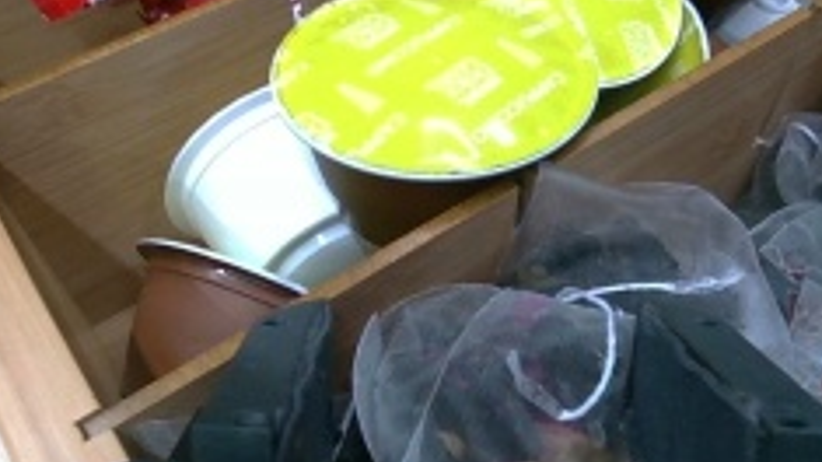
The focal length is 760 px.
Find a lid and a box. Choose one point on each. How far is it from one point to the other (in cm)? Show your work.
Lid: pixel (435, 89), depth ≈ 11.8 cm
Box: pixel (33, 117), depth ≈ 13.5 cm
Difference across the image ≈ 7.1 cm
Depth difference = 13.5 − 11.8 = 1.7 cm
Distance = √(difference across the image² + depth difference²) = √(7.1² + 1.7²) = 7.3 cm
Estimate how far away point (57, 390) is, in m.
0.098
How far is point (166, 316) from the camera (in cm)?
13.1
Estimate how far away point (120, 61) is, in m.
0.138
